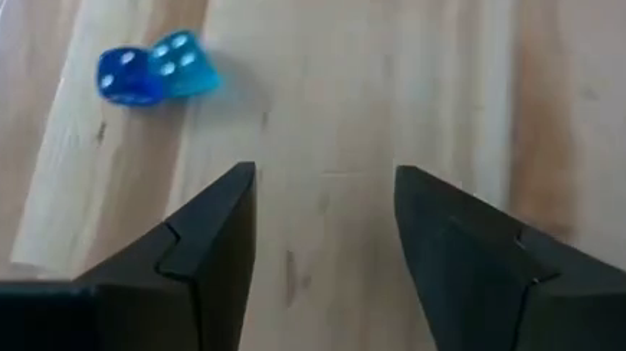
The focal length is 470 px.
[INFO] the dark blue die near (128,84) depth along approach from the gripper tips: 0.026 m
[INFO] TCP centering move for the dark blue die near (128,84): 0.052 m left; 0.018 m up
